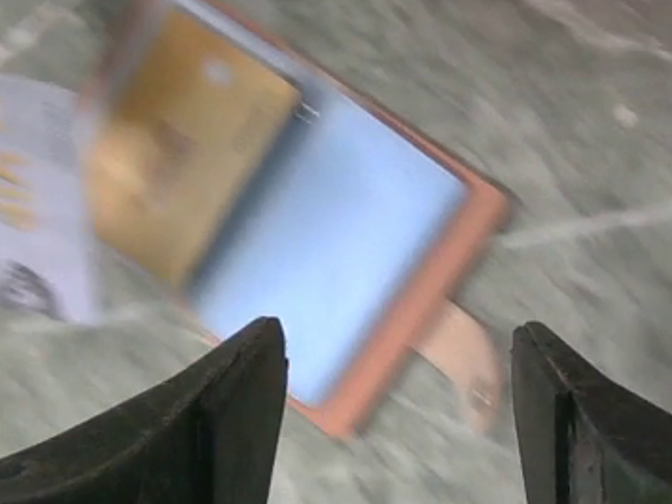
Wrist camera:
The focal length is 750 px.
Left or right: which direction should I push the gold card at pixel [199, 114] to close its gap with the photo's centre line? right
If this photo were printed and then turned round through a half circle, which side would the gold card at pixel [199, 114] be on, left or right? right
